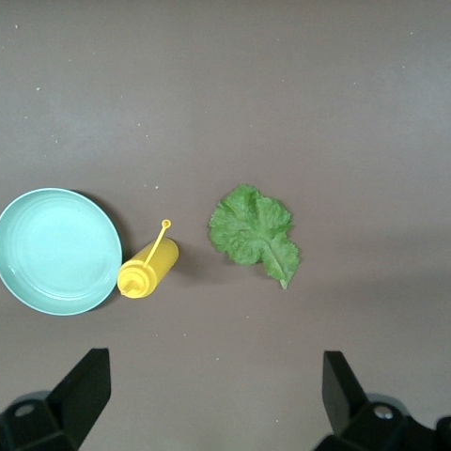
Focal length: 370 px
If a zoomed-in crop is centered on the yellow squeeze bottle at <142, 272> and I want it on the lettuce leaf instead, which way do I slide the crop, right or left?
right
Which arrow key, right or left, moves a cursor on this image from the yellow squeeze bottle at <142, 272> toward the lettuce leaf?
right
